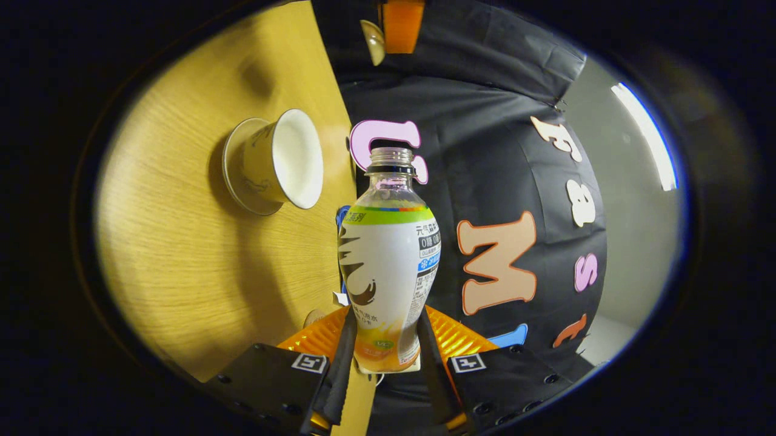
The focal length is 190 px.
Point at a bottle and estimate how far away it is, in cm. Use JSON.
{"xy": [389, 243], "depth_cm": 9.1}
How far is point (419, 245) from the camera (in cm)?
9.4
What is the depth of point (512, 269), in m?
0.578
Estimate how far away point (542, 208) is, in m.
0.608
